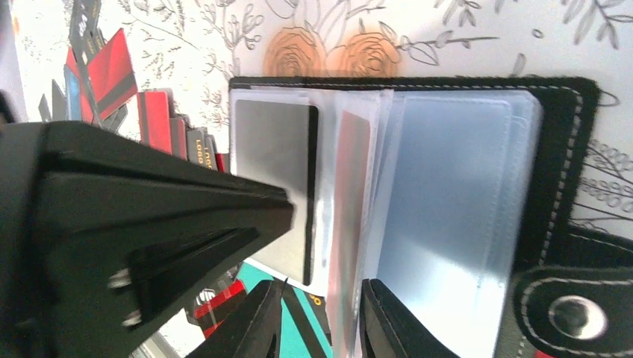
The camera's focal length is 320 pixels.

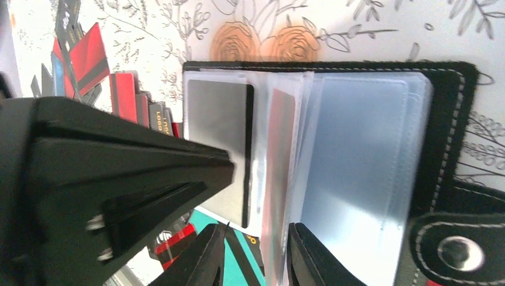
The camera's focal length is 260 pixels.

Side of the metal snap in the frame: right.
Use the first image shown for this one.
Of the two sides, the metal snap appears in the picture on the right.
